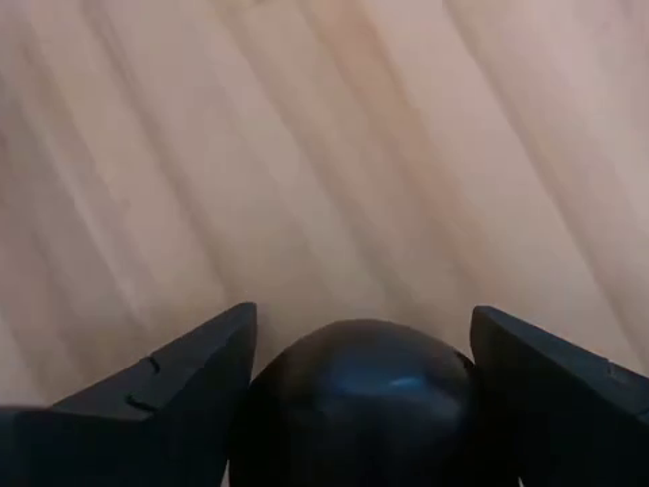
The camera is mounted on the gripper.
Distance of the black ball at pixel (x=361, y=392) from the lens in millimeters?
Answer:
76 mm
Distance of the spot at pixel (x=141, y=198) from the lens in millimeters?
Answer:
108 mm
Distance of the spot at pixel (x=264, y=184) from the lens in millimeters?
Answer:
112 mm
Distance of the spot at pixel (x=279, y=409) from the lens in millimeters?
Answer:
80 mm
Distance of the spot at pixel (x=479, y=219) from the lens in millimeters?
Answer:
120 mm
Distance of the spot at pixel (x=449, y=421) from the lens in millimeters?
Answer:
77 mm
